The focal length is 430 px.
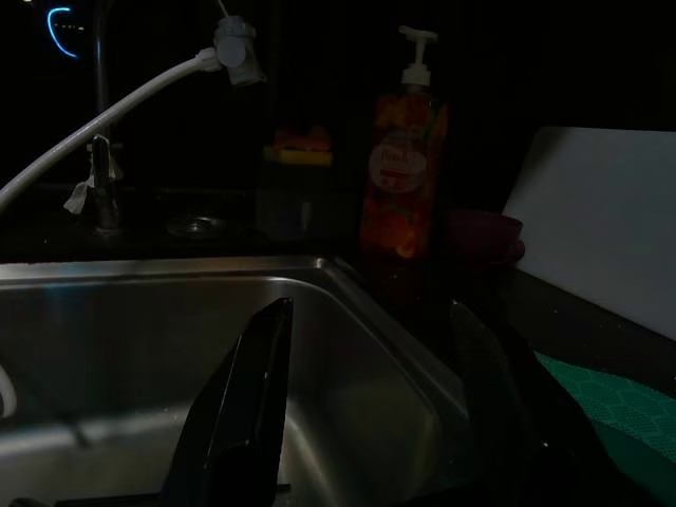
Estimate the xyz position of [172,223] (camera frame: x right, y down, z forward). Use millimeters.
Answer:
(-215, -28, 565)

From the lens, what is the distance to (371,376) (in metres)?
0.418

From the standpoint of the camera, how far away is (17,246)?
1.571 feet

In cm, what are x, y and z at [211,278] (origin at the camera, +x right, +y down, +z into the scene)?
(-15.0, 4.1, 52.0)

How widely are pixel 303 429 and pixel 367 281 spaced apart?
0.199m

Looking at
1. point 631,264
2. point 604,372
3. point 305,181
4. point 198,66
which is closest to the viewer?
point 604,372

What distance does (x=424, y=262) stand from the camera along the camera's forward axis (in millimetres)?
562

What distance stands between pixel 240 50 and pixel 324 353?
13.42 inches

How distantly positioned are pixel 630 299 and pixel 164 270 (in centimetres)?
52.4

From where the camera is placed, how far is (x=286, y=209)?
0.576 meters

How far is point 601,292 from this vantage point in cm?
48.5

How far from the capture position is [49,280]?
1.506 feet

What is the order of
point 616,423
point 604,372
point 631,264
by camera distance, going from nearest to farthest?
1. point 616,423
2. point 604,372
3. point 631,264

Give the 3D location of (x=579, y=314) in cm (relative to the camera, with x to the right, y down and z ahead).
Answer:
(26.1, 7.5, 45.4)

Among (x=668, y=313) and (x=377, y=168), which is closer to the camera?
(x=668, y=313)

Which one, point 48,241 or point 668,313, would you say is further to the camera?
point 48,241

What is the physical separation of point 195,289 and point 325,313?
0.518ft

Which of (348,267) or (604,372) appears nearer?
(604,372)

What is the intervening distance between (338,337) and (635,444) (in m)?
0.291

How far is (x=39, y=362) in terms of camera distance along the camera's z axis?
18.50 inches

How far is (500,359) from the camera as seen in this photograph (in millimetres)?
82

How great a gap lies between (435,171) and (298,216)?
189 millimetres

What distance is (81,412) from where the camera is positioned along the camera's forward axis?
501mm
